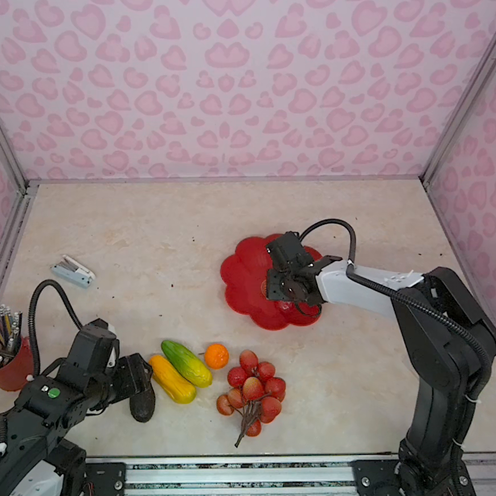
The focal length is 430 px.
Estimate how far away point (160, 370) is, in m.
0.846
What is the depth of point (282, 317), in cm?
94.9
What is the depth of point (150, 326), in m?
0.954
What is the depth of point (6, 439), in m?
0.525
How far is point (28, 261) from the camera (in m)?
1.062
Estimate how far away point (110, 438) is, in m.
0.801
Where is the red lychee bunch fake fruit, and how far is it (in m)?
(255, 393), 0.766 m
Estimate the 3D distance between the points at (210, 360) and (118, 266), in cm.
34.0
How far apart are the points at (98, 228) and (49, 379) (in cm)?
56.5
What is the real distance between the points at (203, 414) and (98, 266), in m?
0.429
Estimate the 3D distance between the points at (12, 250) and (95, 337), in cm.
58.4
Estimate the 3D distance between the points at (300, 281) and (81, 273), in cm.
53.4
